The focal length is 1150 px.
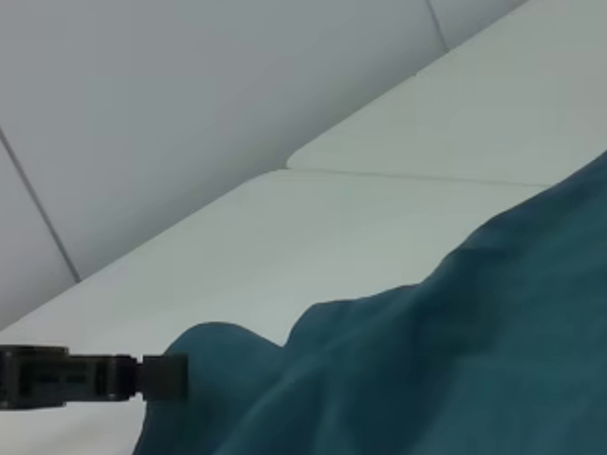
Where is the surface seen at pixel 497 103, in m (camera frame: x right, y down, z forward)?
(0.136, -0.087, 0.806)

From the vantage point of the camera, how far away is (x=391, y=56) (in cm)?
100.1

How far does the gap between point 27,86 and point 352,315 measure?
40.5 centimetres

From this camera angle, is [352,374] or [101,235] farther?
[101,235]

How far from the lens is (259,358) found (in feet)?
1.78

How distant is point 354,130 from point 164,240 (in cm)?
17.3

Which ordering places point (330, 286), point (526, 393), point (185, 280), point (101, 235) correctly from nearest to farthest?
point (526, 393) < point (330, 286) < point (185, 280) < point (101, 235)

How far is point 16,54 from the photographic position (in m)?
0.85

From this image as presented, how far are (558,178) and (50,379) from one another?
0.31 meters

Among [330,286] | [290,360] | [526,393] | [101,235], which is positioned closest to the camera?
[526,393]

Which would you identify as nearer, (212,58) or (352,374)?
(352,374)

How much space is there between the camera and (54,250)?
2.911 feet

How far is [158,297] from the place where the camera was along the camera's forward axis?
0.76 meters

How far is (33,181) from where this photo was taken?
873mm

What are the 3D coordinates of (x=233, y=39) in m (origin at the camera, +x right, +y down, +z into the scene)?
(-0.057, -0.153, 0.930)

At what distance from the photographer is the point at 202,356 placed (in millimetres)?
557

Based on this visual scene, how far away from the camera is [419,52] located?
101.5 centimetres

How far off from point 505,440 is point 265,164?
551mm

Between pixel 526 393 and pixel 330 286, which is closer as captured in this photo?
pixel 526 393

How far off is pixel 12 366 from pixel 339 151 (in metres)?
0.44

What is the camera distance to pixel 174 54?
0.91 m

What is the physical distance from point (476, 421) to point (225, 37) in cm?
54.5

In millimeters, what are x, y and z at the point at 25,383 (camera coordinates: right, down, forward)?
(-113, 63, 475)
